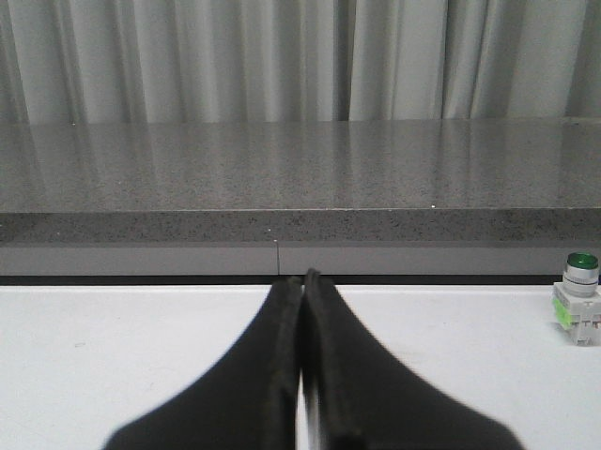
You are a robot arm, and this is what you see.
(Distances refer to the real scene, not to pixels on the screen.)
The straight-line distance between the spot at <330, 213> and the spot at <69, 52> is 91.9 cm.
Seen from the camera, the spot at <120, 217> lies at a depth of 52.7 cm.
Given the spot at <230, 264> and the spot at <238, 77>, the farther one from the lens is the spot at <238, 77>.
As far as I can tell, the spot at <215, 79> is 112.4 cm from the camera.
